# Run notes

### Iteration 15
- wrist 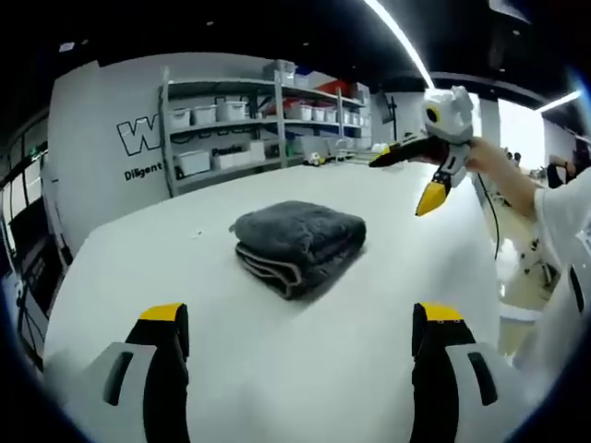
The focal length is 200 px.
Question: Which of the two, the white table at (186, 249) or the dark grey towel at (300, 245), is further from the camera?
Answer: the white table


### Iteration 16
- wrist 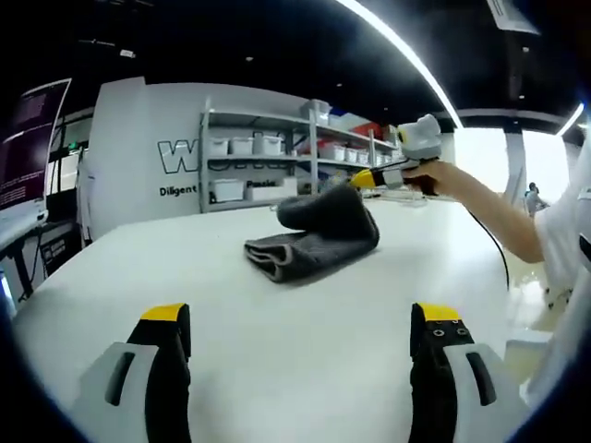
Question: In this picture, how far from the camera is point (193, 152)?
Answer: 2325 millimetres


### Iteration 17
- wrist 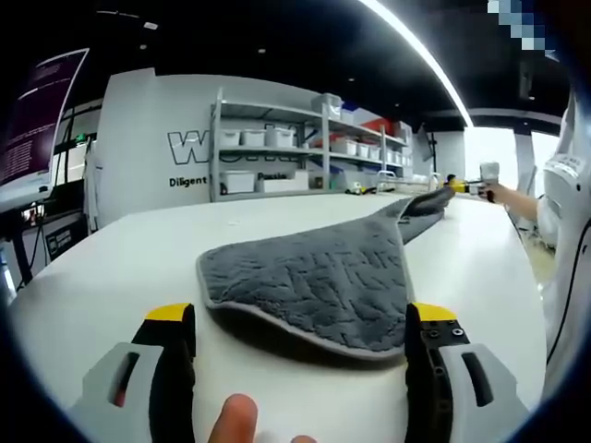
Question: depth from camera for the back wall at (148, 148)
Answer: 1857 millimetres

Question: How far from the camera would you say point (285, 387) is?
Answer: 77 millimetres

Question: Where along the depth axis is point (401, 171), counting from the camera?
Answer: 4325 millimetres

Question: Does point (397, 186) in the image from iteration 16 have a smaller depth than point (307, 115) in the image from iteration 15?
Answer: yes

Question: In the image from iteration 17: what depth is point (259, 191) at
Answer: 2638 millimetres

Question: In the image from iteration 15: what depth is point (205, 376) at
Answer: 134 millimetres

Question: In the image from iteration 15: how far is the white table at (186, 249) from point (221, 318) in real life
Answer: 236 millimetres

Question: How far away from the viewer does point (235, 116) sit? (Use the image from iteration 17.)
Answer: 2409 millimetres

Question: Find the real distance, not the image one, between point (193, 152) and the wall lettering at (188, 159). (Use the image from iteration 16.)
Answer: 111 millimetres

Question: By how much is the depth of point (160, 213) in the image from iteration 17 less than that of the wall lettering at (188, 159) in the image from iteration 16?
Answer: 1587 millimetres

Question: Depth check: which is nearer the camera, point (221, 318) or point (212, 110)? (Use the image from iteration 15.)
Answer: point (221, 318)

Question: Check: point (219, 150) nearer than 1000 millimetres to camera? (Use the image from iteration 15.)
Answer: no

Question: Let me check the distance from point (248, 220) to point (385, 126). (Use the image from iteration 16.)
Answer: 5323 millimetres

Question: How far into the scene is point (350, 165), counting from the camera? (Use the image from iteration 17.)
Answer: 3824 millimetres

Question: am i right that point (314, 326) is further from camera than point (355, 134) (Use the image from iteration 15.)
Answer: no

